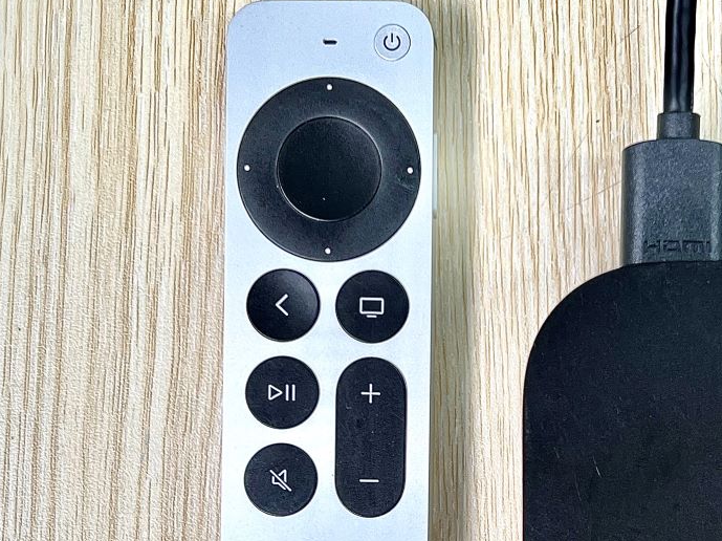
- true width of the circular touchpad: 1.8 cm
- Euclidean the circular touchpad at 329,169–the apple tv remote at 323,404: 4.0 cm
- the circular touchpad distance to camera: 22.7 cm
